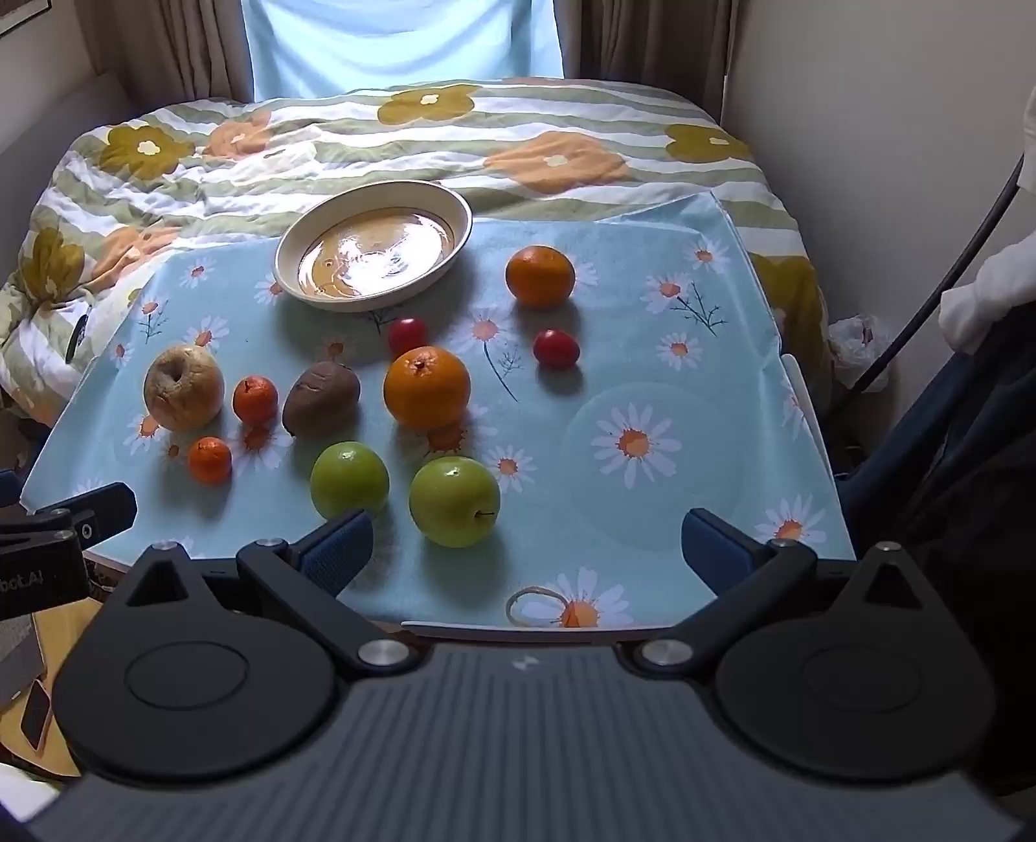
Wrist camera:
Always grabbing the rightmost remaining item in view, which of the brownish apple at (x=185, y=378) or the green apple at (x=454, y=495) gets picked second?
The brownish apple
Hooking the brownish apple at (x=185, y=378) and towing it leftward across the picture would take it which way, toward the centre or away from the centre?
Away from the centre
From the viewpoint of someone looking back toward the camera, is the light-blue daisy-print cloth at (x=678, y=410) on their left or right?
Left
